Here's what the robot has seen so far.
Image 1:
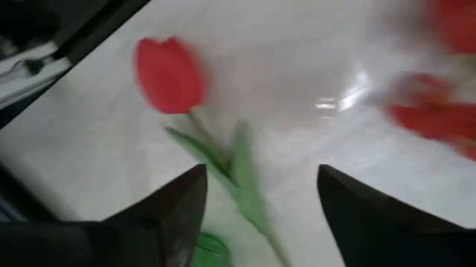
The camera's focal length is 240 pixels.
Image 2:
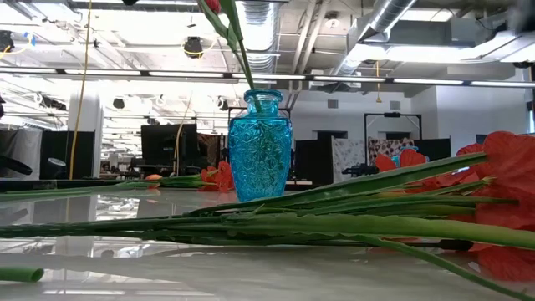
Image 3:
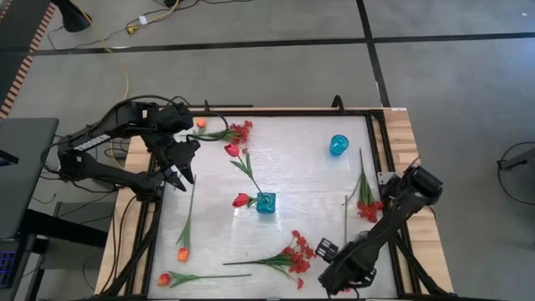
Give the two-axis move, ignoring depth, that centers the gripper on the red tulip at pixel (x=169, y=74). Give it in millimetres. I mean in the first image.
50mm to the left, then 41mm up
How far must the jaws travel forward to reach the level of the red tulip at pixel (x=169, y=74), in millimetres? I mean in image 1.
41mm
